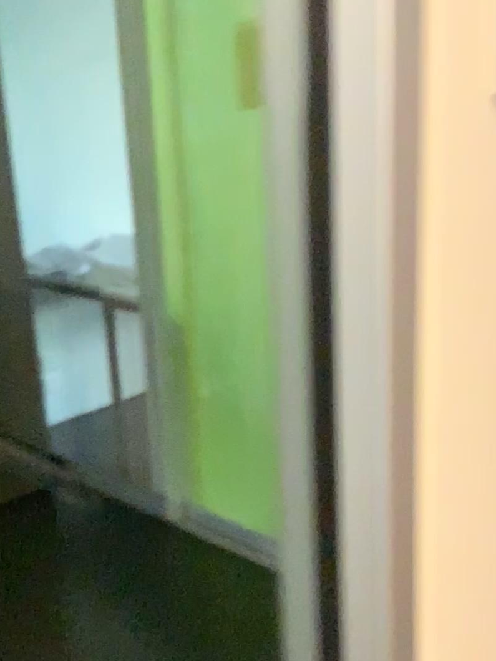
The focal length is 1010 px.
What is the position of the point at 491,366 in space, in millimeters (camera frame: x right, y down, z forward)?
(157, 24, 666)

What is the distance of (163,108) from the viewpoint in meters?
3.05

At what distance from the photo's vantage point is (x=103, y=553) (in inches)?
127

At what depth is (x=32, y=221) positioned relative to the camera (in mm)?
4227

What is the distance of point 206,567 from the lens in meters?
3.12

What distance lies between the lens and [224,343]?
308 cm

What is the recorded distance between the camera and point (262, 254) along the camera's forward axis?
2.78m

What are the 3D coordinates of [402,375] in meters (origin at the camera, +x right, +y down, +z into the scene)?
(0.09, 0.03, 0.59)

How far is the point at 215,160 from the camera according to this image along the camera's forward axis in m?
2.94

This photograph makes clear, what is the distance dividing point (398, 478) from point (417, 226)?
149 millimetres

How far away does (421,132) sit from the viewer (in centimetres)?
57

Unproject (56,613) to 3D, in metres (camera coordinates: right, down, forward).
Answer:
(-0.56, 0.83, 2.88)

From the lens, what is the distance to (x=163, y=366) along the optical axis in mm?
3348
